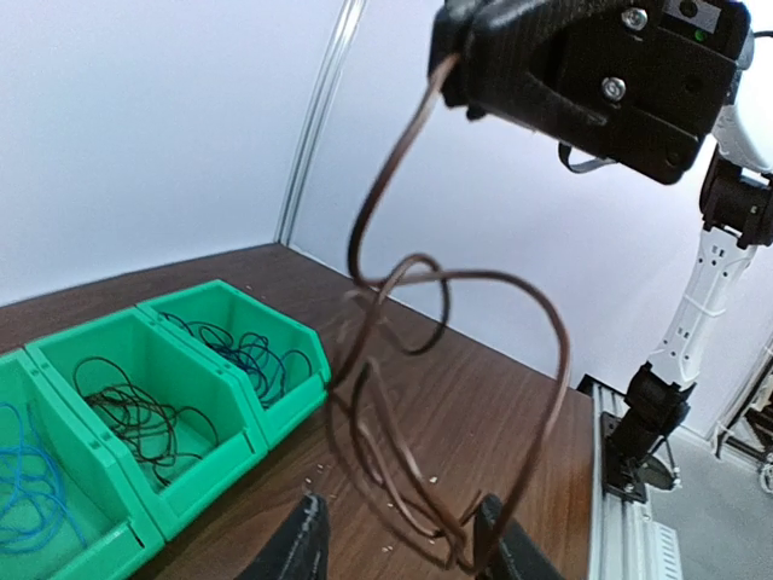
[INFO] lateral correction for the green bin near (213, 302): left
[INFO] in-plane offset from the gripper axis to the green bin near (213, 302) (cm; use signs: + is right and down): (-21.0, 8.9)
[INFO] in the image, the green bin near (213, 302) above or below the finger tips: above
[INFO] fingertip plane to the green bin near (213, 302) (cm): 32.1
